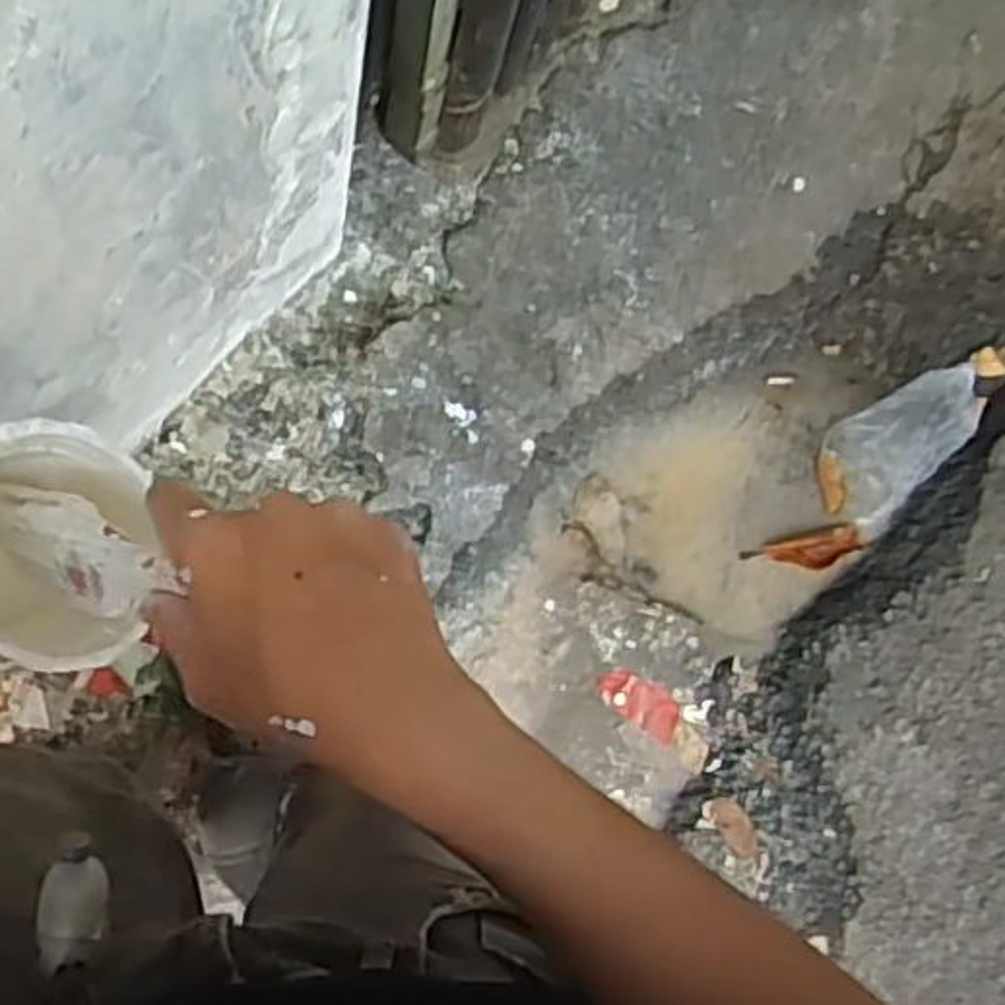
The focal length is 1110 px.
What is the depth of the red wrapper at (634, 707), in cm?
138.1
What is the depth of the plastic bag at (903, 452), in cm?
141.0
